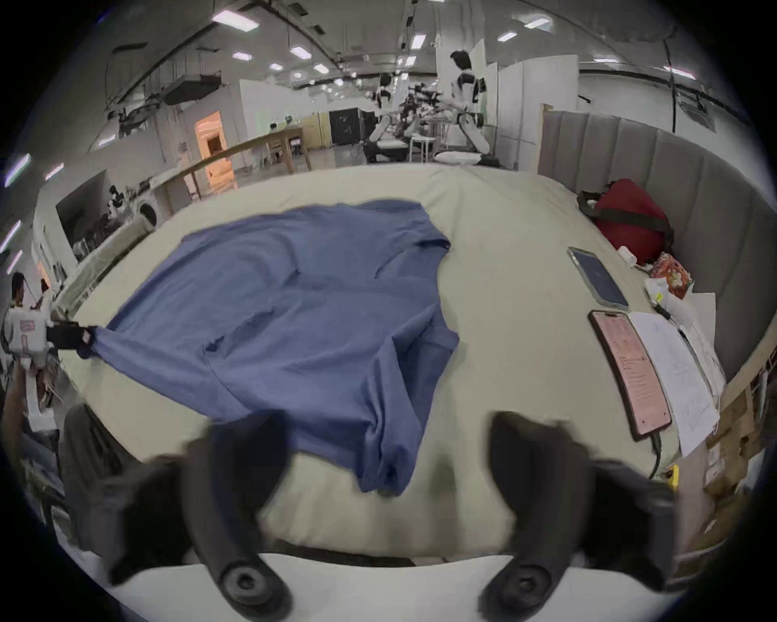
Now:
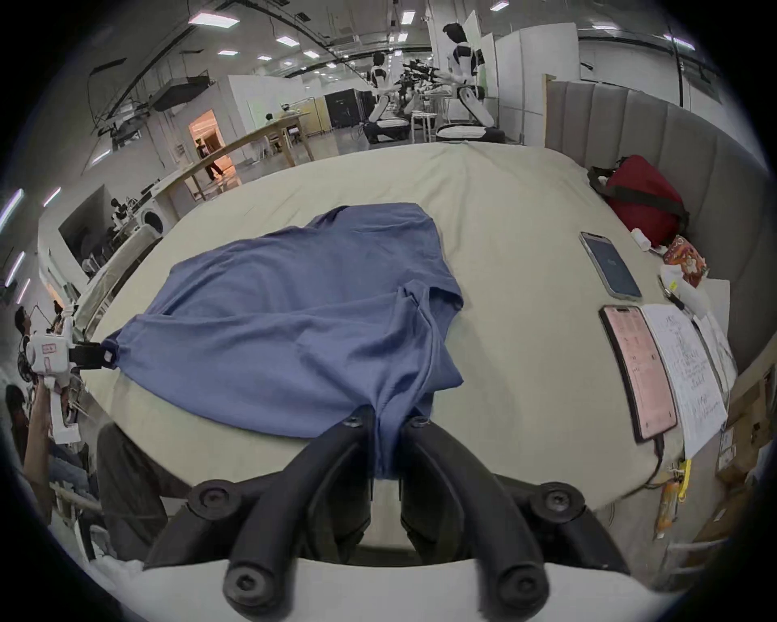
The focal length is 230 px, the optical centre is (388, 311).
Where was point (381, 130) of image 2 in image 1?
[379, 150]
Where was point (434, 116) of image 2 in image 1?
[433, 140]
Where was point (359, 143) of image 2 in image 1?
[357, 161]
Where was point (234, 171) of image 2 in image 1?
[233, 176]
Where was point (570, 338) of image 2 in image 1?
[560, 339]
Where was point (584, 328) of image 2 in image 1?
[574, 330]
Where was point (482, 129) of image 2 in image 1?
[478, 155]
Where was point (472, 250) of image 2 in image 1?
[464, 255]
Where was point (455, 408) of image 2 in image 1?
[447, 400]
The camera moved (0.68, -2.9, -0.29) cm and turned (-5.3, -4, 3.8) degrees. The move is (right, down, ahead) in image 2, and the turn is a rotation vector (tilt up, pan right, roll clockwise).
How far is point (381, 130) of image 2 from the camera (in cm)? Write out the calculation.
Match in image 1: (379, 150)
Lens distortion: too large to triangulate
Depth by eye: about 274.1 cm
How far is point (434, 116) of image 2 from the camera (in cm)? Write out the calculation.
Match in image 1: (433, 140)
Lens distortion: too large to triangulate
Depth by eye: about 218.1 cm
